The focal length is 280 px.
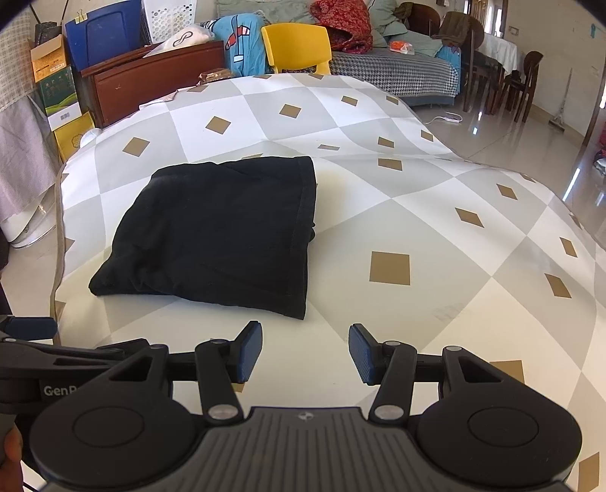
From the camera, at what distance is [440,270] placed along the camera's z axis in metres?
0.288

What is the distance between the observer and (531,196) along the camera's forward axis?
1.486 feet

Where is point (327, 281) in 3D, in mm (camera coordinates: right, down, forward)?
(22, 18, 279)

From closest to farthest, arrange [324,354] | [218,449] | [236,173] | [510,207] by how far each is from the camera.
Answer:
[218,449], [324,354], [236,173], [510,207]

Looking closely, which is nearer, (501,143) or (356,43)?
(356,43)

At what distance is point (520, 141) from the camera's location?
61.45 inches

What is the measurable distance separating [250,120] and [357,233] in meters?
0.445

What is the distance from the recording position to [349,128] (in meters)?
0.660

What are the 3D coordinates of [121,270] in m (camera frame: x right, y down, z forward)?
(-0.181, 0.007, 0.237)

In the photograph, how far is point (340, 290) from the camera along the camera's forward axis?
27.3cm

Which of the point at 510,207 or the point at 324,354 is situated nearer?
the point at 324,354

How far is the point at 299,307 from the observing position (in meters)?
0.243

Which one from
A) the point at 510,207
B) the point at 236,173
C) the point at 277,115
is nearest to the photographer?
the point at 236,173

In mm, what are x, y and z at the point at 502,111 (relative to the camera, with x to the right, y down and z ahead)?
(2066, -1587, 2088)

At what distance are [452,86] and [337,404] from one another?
2.183 meters

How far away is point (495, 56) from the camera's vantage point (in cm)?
146.9

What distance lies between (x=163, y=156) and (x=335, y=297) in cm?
45.8

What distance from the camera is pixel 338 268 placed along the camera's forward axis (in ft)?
0.955

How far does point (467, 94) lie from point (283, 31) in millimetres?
1773

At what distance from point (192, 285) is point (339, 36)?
4.536 feet

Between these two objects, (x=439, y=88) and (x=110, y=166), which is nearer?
(x=110, y=166)

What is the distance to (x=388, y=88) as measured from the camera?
1196mm

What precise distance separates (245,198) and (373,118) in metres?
0.559
